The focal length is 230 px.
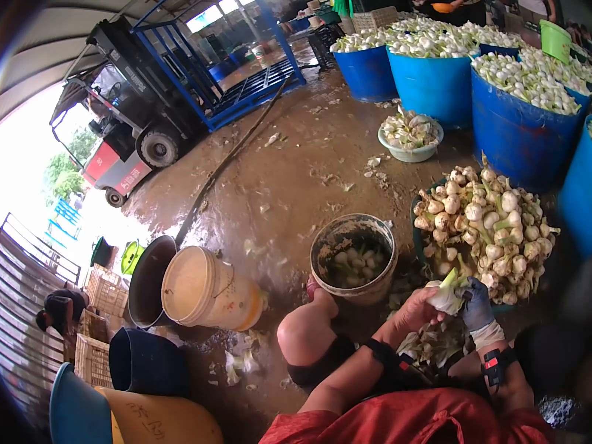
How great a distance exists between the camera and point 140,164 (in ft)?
7.281

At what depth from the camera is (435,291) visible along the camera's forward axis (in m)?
0.349

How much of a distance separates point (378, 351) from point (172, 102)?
2.610m

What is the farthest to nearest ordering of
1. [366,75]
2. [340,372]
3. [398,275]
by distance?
1. [366,75]
2. [398,275]
3. [340,372]

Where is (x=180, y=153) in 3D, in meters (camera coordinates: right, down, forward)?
(-1.335, -0.776, 2.276)

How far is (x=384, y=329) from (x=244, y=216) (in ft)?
3.376

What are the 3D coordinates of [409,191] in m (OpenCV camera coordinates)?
(0.498, -0.137, 0.899)

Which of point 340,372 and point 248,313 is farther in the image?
point 248,313

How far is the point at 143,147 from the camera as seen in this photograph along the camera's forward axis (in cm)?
204.5

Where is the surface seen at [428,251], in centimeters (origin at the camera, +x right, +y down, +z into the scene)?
(40.9, 9.0, 61.0)

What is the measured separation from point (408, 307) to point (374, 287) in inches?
7.63

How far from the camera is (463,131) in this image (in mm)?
899

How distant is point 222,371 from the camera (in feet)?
2.713

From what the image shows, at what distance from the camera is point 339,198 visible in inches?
41.65

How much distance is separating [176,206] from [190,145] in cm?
91.9

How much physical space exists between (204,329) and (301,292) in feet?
1.838

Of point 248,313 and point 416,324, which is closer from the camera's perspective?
point 416,324

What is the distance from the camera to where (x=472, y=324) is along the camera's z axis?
1.000ft

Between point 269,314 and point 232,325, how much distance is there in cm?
16.4

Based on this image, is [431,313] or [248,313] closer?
[431,313]

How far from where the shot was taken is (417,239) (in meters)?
0.632

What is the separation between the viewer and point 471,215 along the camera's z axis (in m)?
0.459

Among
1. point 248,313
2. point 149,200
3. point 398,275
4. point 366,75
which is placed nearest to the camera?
point 398,275
